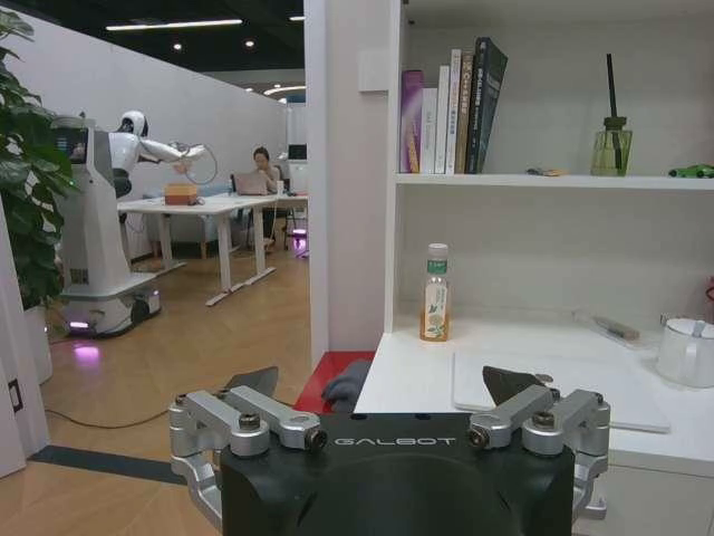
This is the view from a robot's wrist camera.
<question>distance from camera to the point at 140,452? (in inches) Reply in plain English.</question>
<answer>The range from the camera to the point at 140,452 is 67.2 in.</answer>
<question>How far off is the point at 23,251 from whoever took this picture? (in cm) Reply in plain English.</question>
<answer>The estimated depth of the point at 23,251 from the camera is 197.8 cm.</answer>
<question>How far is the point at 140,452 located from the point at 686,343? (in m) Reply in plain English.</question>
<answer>The point at 686,343 lies at a distance from the point at 140,452 of about 1.808 m.</answer>
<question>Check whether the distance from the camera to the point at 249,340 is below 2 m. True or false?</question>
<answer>false</answer>
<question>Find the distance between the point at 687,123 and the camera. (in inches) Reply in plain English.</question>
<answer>From where the picture was taken, the point at 687,123 is about 38.3 in away.</answer>
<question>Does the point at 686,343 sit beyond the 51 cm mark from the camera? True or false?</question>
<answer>true</answer>
